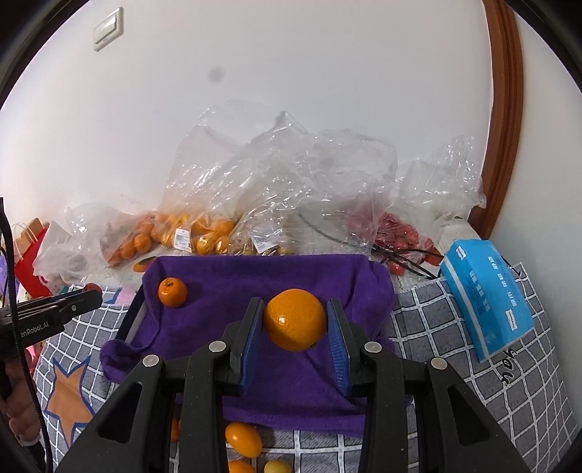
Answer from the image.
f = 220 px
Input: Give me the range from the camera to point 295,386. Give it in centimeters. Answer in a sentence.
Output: Point 295,386 lies at roughly 20.0 centimeters from the camera.
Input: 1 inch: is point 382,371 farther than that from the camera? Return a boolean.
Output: true
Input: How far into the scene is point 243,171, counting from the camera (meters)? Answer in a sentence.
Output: The camera is separated from point 243,171 by 0.336 meters.
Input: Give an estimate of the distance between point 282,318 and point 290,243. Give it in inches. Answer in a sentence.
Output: The estimated distance from point 290,243 to point 282,318 is 9.2 inches.
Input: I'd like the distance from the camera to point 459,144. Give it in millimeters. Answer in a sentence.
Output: From the lens, point 459,144 is about 269 millimeters away.
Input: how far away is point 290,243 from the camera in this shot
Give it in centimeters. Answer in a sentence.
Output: Relative to the camera, point 290,243 sits at a depth of 33.5 centimeters.
